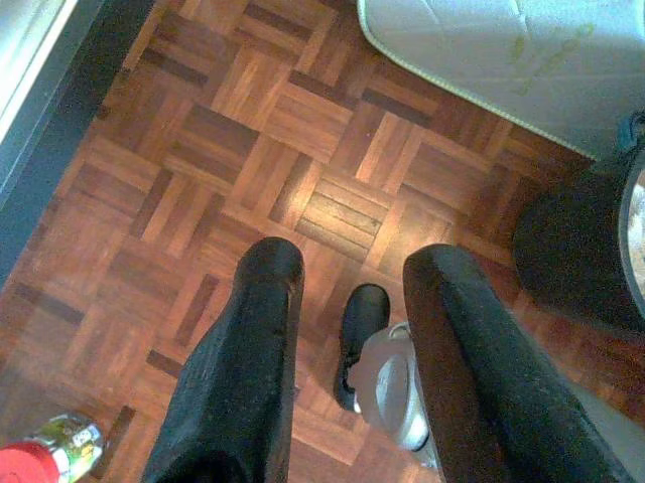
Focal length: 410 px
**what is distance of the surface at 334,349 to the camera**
66.4 cm.

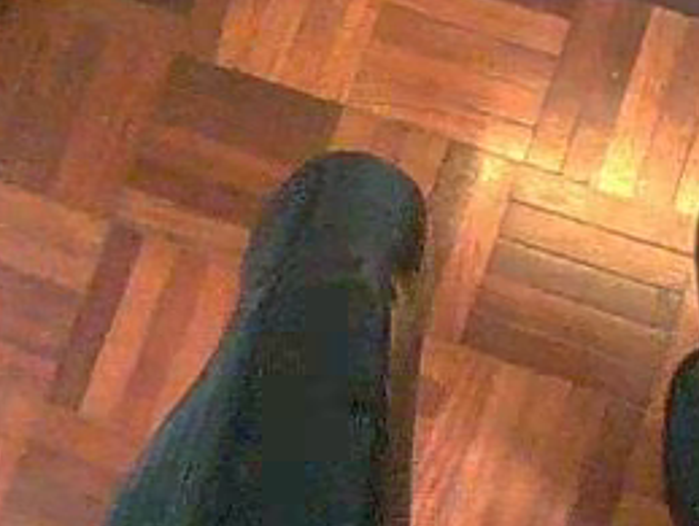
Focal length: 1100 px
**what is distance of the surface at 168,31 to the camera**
75.9 cm.

